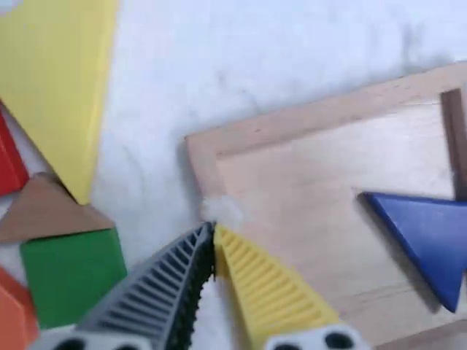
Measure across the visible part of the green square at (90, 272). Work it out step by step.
Physical size: about 3.7 cm
Endpoints: (28, 287), (125, 265)
Size in the image = sqrt((125 - 28)^2 + (287 - 265)^2) = 99 px
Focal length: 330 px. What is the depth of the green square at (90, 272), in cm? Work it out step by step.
Distance = focal length * physical size / size in the image = 330 * 3.7 / 99 = 12.3 cm
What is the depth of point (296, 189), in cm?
13.8
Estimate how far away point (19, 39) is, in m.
0.117
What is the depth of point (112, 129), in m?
0.132
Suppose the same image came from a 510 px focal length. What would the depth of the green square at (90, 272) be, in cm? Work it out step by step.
Distance = focal length * physical size / size in the image = 510 * 3.7 / 99 = 19.1 cm
